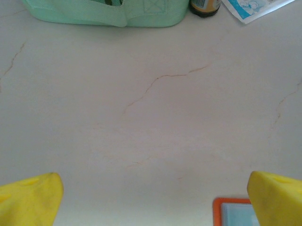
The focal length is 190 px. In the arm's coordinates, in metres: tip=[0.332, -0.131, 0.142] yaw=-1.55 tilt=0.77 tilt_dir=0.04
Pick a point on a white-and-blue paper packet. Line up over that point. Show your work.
White-and-blue paper packet: at (255, 7)
Spot straight below the gripper: (156, 177)
Error right in the picture ≈ 0.148 m
Error up in the picture ≈ 0.231 m
Picture right, in the arm's axes = (cos(yaw), sin(yaw)) = (cos(-1.55), sin(-1.55)) = (0.021, -1.000)
Picture up, in the arm's axes = (-sin(yaw), cos(yaw)) = (1.000, 0.021)
Move = error right · picture right + error up · picture up = 0.148 · (0.021, -1.000) + 0.231 · (1.000, 0.021) = (0.234, -0.143) m
Goal = tip + move = (0.332, -0.131) + (0.234, -0.143) = (0.566, -0.274) m
Length of the move = √(0.234² + (-0.143)²) = 0.274 m
Lined up already (within 0.02 m)? 0.274 ≥ 0.02, so no
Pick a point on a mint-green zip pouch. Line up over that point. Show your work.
Mint-green zip pouch: at (104, 9)
Spot straight below the gripper: (156, 177)
Error right in the picture ≈ -0.059 m
Error up in the picture ≈ 0.194 m
Picture right, in the arm's axes = (cos(yaw), sin(yaw)) = (cos(-1.55), sin(-1.55)) = (0.021, -1.000)
Picture up, in the arm's axes = (-sin(yaw), cos(yaw)) = (1.000, 0.021)
Move = error right · picture right + error up · picture up = -0.059 · (0.021, -1.000) + 0.194 · (1.000, 0.021) = (0.193, 0.063) m
Goal = tip + move = (0.332, -0.131) + (0.193, 0.063) = (0.525, -0.068) m
Length of the move = √(0.193² + 0.063²) = 0.203 m
Lined up already (within 0.02 m)? 0.203 ≥ 0.02, so no
